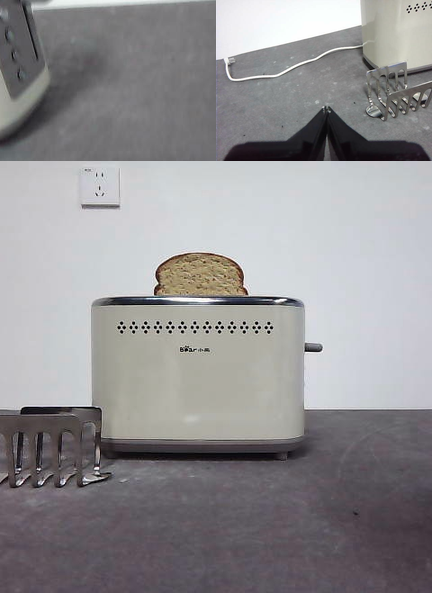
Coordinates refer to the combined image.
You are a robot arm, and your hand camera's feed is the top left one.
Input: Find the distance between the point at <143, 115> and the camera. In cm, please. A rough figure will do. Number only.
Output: 40
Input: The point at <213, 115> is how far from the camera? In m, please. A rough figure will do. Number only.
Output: 0.38
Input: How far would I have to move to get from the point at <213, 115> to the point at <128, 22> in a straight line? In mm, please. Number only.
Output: 339
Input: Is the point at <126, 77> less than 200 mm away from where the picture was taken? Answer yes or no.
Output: no
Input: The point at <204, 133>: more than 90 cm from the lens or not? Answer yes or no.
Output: no
